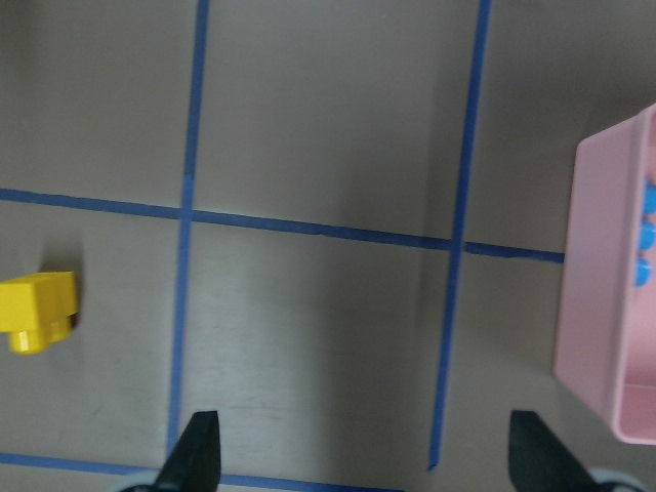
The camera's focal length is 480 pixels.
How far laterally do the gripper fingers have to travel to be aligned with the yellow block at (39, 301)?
23.6 cm left to line up with the yellow block at (39, 301).
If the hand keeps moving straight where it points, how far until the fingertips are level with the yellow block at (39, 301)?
Approx. 20.1 cm.
